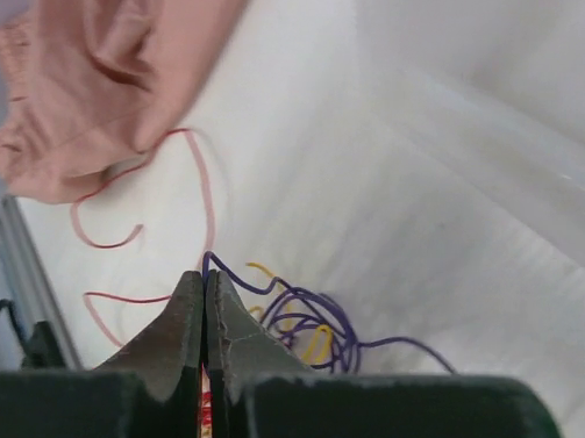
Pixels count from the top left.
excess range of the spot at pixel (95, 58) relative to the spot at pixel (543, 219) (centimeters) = 15.7
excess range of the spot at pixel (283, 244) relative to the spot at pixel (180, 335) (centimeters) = 16.7
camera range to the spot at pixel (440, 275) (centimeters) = 20.2
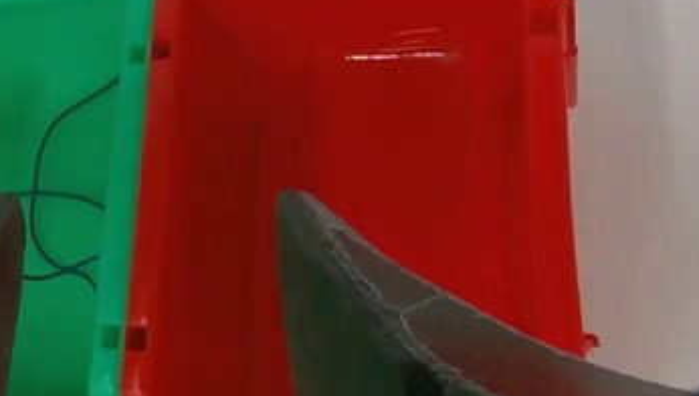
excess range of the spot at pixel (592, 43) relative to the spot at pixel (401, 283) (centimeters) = 21.1
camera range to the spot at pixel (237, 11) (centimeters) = 29.1
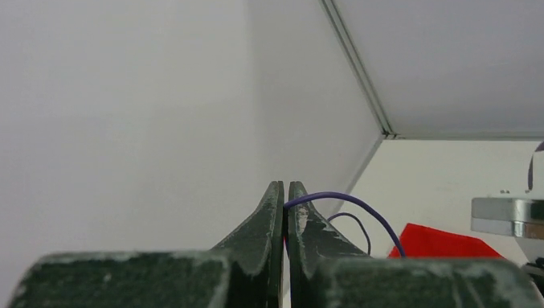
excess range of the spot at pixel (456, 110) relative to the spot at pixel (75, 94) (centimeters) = 36.6
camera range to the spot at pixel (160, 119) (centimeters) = 64.0
